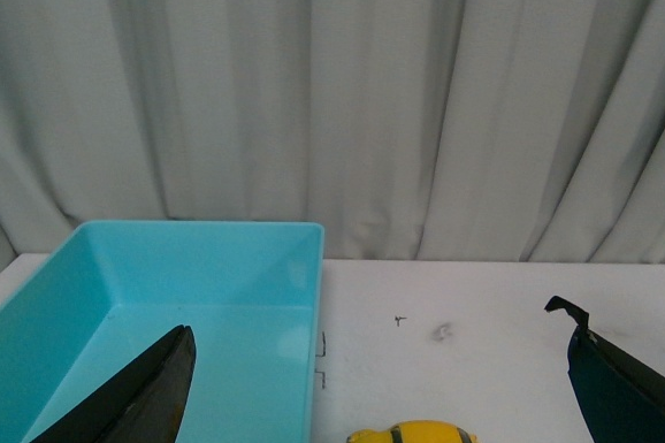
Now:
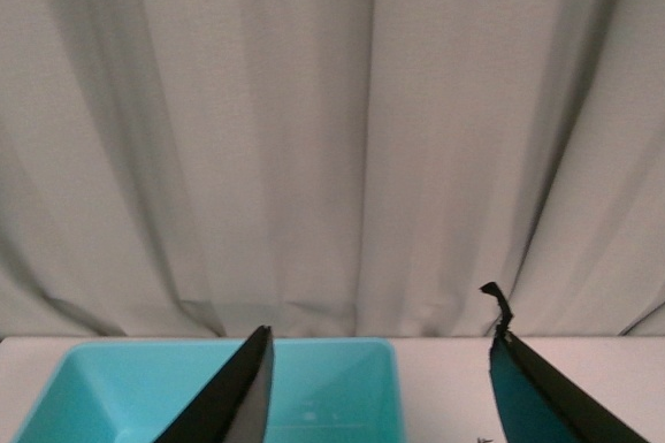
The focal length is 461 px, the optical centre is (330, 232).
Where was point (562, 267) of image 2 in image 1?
[459, 187]
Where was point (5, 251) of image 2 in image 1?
[37, 165]
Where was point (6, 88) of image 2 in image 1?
[63, 24]
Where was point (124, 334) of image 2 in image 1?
hidden
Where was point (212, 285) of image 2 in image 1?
[195, 198]
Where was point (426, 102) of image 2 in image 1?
[346, 43]
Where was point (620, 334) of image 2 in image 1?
[519, 261]
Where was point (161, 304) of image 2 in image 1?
[155, 216]
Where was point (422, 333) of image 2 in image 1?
[362, 254]
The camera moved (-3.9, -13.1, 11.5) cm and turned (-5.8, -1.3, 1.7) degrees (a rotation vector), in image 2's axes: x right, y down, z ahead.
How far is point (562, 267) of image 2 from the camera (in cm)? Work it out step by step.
Match in image 1: (459, 187)
Lens distortion: small
Corrected for the turn = (459, 187) rotated by (5.8, 1.3, -1.7) degrees = (470, 135)
Parallax in y = 135 - 267 = -132 px
Pixels from centre = 135 - 232 = -97 px
Depth = (focal length · move down - pixels from centre · move ahead) / parallax = (461 · (-13.1) - (-97) · 11.5) / (-132) = (-6039.1 - (-1115.5)) / (-132) = -4923.6 / (-132) = 37.3 cm
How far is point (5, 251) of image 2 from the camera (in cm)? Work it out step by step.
Match in image 1: (37, 165)
Lens distortion: small
Corrected for the turn = (37, 165) rotated by (5.8, 1.3, -1.7) degrees = (44, 126)
Parallax in y = 126 - 251 = -125 px
Pixels from centre = 126 - 232 = -106 px
Depth = (focal length · move down - pixels from centre · move ahead) / parallax = (461 · (-13.1) - (-106) · 11.5) / (-125) = (-6039.1 - (-1219)) / (-125) = -4820.1 / (-125) = 38.6 cm
